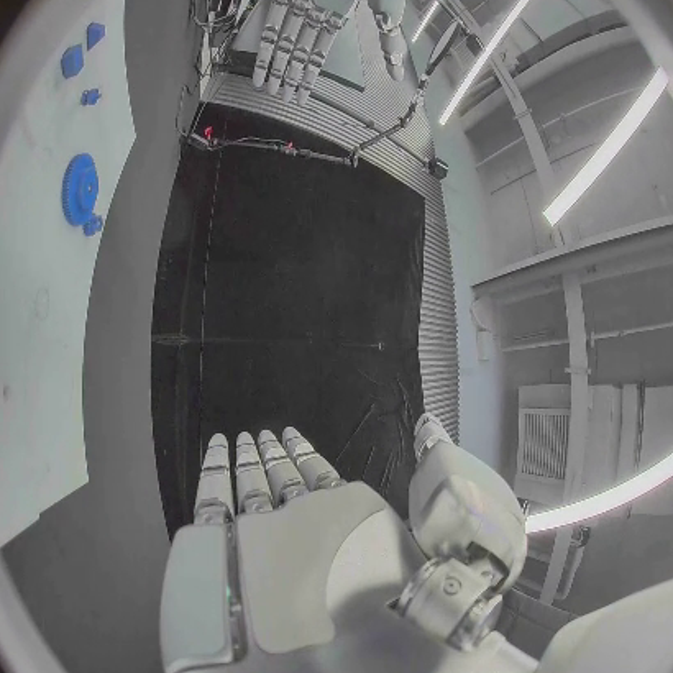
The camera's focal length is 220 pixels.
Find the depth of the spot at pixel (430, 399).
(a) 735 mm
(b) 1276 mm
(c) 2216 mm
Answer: (b) 1276 mm
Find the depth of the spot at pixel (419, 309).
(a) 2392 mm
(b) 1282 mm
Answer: (b) 1282 mm
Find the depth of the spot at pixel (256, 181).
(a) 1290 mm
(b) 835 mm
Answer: (b) 835 mm
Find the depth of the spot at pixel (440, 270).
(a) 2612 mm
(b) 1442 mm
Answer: (b) 1442 mm
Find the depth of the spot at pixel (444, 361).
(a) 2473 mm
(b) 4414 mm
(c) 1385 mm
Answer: (c) 1385 mm
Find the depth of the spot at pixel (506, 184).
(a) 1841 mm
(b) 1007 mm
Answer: (a) 1841 mm
